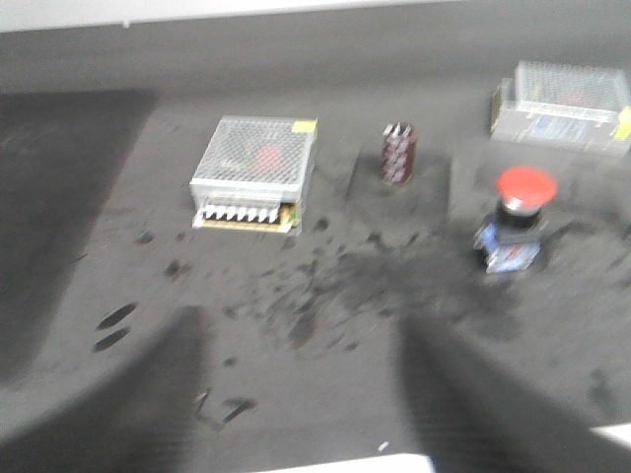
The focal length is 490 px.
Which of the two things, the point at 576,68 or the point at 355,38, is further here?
the point at 355,38

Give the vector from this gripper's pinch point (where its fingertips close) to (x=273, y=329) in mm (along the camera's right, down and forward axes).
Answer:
(-23, 53, 232)

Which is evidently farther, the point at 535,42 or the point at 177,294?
the point at 535,42

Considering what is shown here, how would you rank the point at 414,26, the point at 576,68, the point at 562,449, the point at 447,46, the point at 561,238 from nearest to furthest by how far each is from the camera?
the point at 562,449, the point at 561,238, the point at 576,68, the point at 447,46, the point at 414,26

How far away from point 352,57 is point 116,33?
38.1 centimetres

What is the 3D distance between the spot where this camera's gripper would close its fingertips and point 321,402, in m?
0.210

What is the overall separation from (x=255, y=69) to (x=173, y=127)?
0.171m

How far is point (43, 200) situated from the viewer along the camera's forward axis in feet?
1.548

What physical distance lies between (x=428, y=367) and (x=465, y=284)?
28.2cm

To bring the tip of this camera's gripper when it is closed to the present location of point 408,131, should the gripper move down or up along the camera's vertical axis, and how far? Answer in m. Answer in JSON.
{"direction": "up", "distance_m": 0.106}

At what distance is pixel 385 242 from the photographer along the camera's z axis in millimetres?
415

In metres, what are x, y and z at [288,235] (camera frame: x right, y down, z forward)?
(-0.014, 0.018, 0.425)

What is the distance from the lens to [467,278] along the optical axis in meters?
0.384

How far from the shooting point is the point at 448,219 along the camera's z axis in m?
0.435

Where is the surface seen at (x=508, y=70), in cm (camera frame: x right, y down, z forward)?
(26.6, -18.9, 64.4)

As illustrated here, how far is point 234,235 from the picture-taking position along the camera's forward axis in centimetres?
42.7

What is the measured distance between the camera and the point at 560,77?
54.6 cm

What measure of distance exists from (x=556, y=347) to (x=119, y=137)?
474 mm

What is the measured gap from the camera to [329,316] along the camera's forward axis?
36.0 cm

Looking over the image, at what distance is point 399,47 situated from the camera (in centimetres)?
70.9

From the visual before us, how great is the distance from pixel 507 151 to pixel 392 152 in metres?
0.142

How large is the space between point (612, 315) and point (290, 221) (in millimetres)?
254

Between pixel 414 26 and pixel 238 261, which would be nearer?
pixel 238 261

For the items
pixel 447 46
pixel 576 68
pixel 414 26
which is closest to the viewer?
pixel 576 68

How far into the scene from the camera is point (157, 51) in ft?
2.377

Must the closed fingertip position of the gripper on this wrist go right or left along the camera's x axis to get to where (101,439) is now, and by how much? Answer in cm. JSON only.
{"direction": "left", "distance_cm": 3.2}

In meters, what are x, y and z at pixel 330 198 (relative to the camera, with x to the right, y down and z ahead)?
(0.025, -0.015, 0.461)
